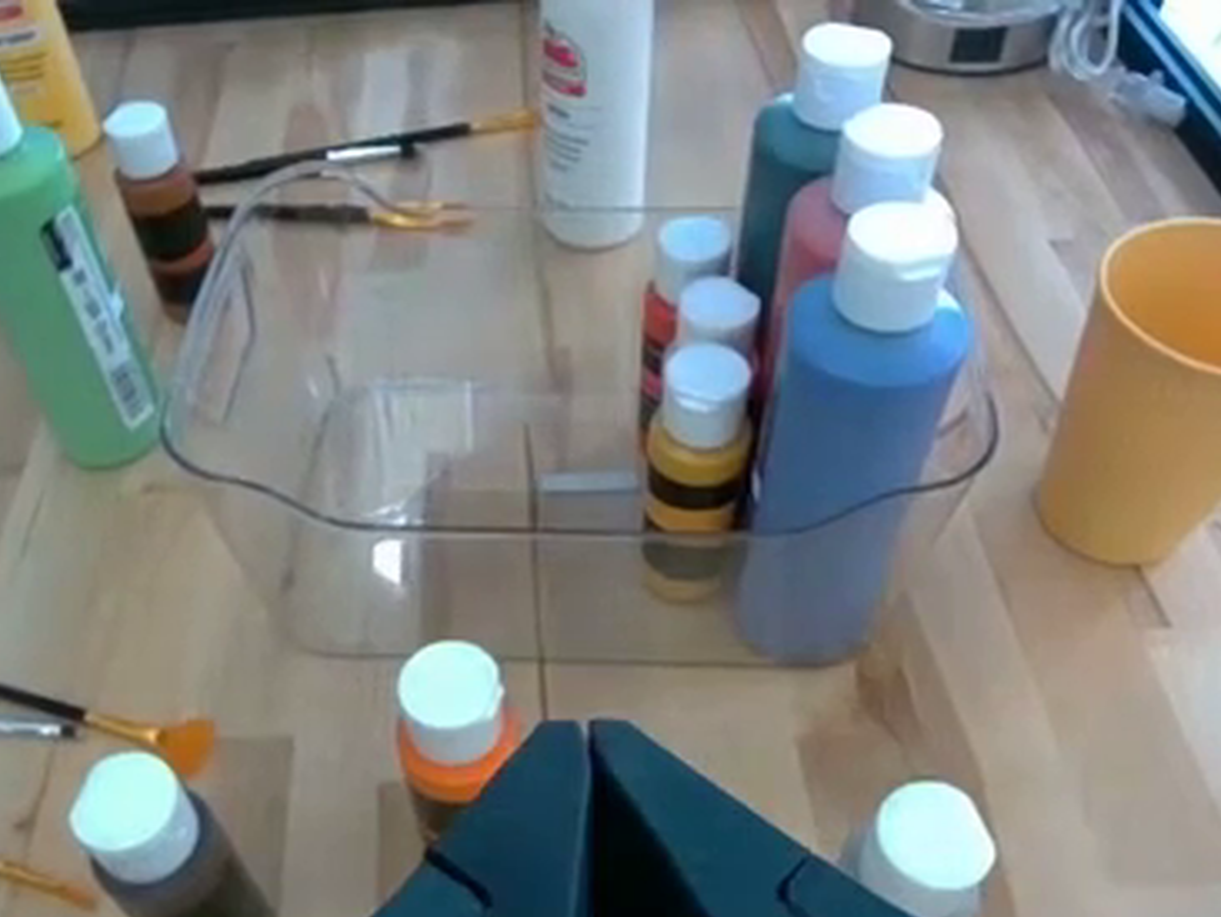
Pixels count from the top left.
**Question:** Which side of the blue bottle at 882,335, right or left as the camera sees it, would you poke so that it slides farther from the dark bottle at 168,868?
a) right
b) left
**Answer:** b

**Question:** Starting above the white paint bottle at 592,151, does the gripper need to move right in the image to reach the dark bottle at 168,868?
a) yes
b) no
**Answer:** b

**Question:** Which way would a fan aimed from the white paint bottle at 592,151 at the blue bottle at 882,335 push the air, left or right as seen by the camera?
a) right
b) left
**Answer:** a

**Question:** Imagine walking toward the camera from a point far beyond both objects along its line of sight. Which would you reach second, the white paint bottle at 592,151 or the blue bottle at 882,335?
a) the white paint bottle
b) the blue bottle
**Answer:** b

